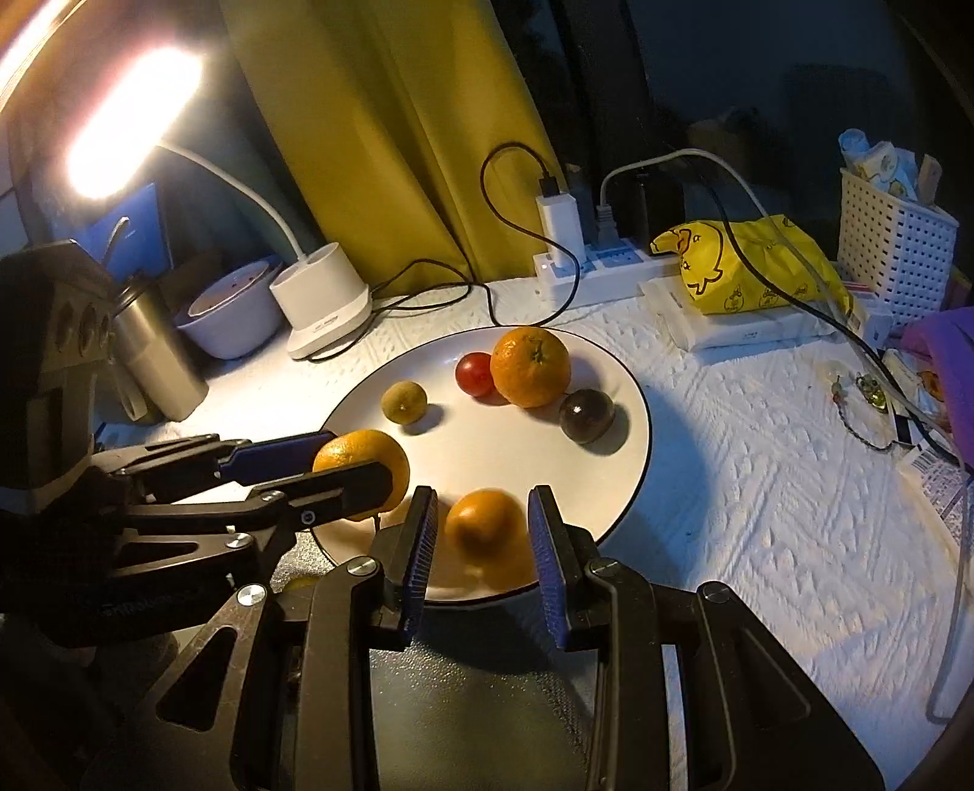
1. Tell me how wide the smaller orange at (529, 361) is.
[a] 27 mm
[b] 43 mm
[b]
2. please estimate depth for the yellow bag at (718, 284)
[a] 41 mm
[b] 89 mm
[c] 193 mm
[c]
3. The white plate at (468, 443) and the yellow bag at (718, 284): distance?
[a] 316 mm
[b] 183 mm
[b]
